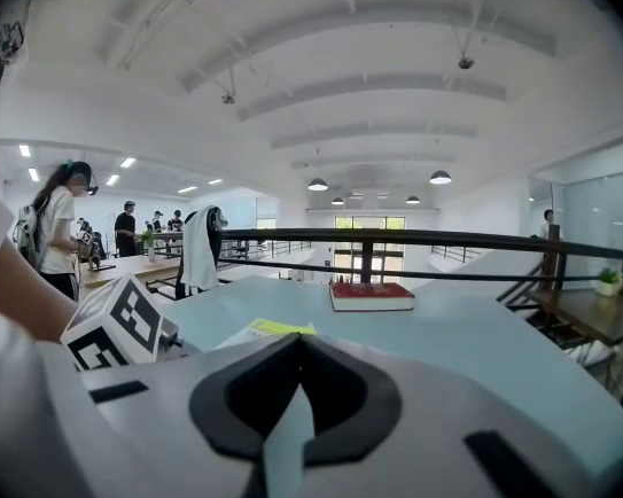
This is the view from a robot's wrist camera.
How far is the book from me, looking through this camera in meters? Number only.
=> 0.41
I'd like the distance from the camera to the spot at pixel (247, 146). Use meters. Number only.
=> 3.91
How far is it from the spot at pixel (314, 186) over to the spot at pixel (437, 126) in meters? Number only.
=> 3.51
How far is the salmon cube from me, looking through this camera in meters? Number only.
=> no salmon cube visible
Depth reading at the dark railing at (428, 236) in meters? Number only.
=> 0.76
